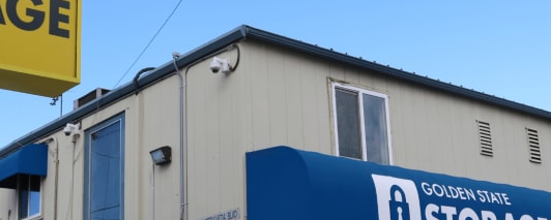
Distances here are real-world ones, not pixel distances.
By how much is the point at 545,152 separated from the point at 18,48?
11220 mm

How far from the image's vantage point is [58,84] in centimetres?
850

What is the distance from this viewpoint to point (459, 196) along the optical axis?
12.6 m

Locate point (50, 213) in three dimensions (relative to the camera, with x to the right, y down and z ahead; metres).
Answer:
(-3.96, 1.82, 16.15)

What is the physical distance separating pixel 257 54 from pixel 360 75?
2.07 meters

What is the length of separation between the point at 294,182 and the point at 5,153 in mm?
9383

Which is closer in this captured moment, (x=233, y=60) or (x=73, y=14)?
(x=73, y=14)

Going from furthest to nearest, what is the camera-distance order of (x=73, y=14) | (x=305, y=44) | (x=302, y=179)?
1. (x=305, y=44)
2. (x=302, y=179)
3. (x=73, y=14)

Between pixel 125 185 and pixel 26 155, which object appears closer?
pixel 125 185

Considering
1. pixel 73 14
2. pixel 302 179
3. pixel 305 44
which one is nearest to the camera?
pixel 73 14

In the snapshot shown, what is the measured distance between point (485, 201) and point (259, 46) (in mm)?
3834

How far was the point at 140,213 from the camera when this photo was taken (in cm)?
1358

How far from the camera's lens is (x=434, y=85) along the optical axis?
14683 millimetres

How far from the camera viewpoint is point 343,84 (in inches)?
524

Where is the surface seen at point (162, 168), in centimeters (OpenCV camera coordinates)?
(-163, 85, 1329)

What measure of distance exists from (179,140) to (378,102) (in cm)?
303

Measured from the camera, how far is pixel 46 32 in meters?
8.49

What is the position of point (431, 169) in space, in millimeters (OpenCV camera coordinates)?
(2384, 921, 14280)

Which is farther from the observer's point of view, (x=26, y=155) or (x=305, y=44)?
(x=26, y=155)

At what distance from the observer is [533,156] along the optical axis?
16515mm

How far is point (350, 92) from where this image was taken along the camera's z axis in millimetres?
13459

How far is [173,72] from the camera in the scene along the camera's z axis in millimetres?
13399

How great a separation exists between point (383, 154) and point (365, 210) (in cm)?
245
